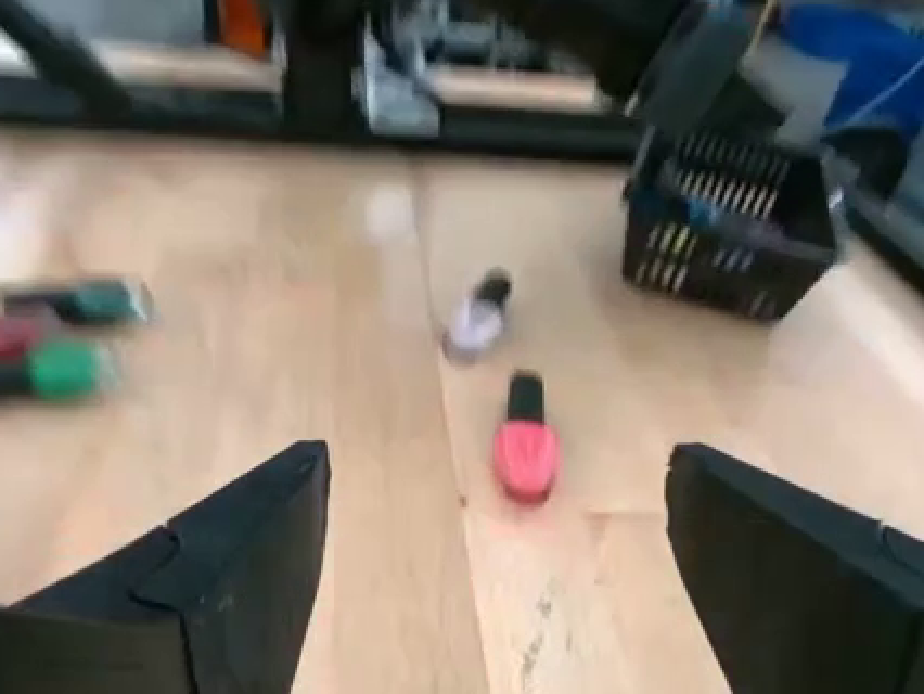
1. Could you check if the pink bottle is to the left or right of the basket @ (729, 226) in this image?
left
2. Looking at this image, is the pink bottle too wide for a gripper whose fingers open to 5.4 cm?
no
3. Direction in the image for moving the basket @ (729, 226) to the pink bottle? Answer up or down.
down
